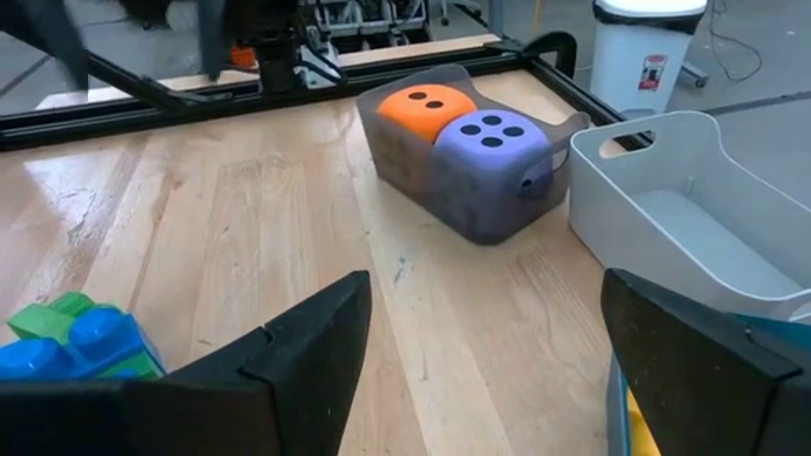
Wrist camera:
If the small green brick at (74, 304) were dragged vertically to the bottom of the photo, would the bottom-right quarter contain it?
no
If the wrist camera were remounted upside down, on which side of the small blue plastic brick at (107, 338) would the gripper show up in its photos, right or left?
left
